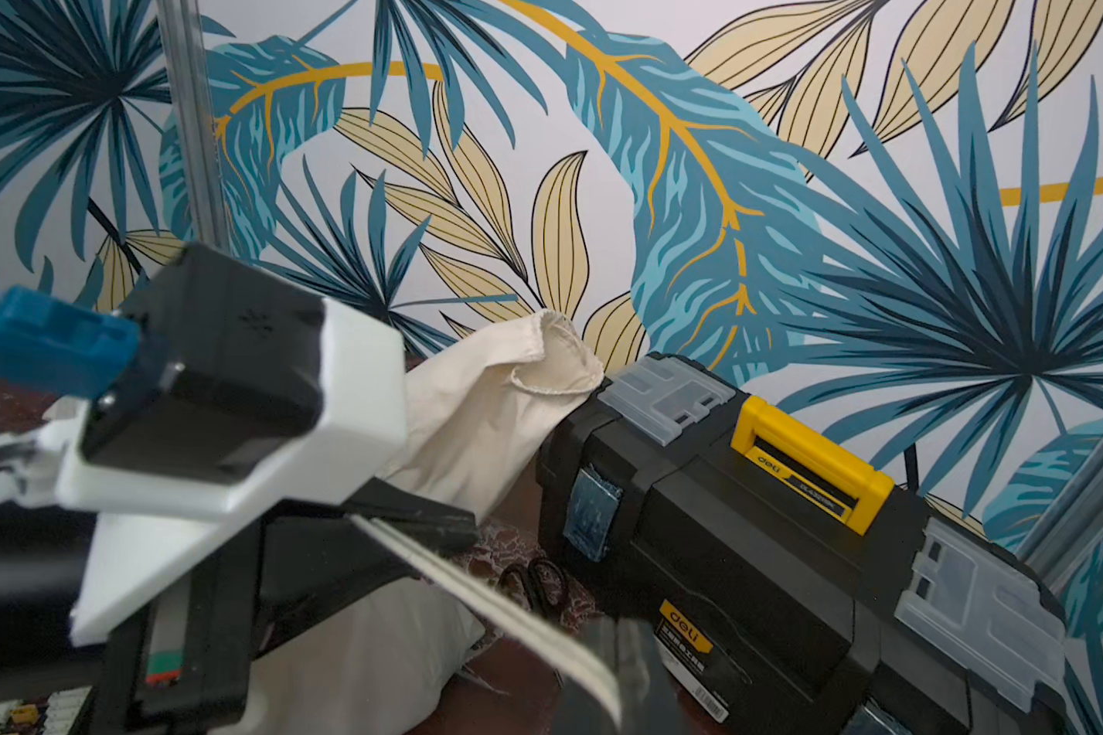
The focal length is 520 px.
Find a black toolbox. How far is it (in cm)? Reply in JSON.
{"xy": [870, 653], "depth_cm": 33.7}
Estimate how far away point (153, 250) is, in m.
0.773
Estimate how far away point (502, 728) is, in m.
0.412
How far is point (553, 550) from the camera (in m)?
0.538
